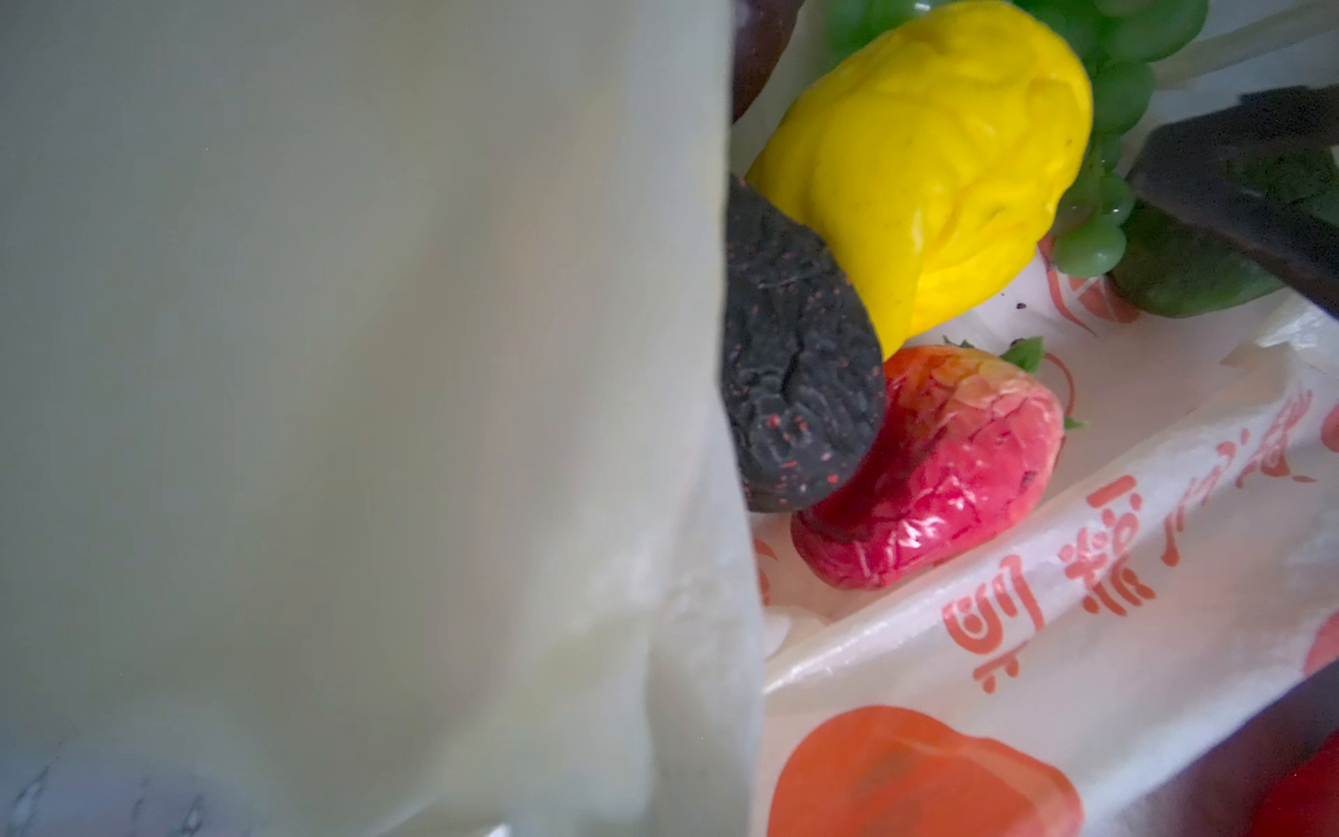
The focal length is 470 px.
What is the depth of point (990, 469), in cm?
9.6
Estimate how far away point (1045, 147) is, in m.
0.089
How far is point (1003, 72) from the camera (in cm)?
8.5
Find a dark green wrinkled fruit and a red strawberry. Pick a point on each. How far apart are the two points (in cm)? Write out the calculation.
Dark green wrinkled fruit: pixel (774, 361), depth ≈ 7.2 cm
Red strawberry: pixel (950, 478), depth ≈ 9.6 cm
Offset across the image ≈ 4.6 cm
Depth offset = 9.6 - 7.2 = 2.4 cm
Total distance = sqrt(offset across the image^2 + depth offset^2) = sqrt(4.6^2 + 2.4^2) = 5.2 cm
